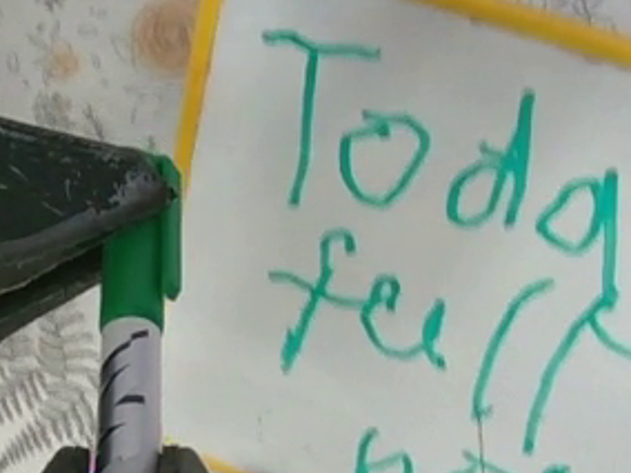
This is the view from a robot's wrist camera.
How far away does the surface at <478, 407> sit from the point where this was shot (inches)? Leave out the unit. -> 12.4
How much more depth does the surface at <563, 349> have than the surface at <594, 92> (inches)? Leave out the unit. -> 1.8
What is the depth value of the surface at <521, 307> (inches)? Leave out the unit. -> 11.4
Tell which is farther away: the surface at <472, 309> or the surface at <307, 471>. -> surface at <307, 471>
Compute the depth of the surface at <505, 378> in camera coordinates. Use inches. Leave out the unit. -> 12.0
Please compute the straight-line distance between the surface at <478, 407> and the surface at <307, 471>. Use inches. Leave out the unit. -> 3.0
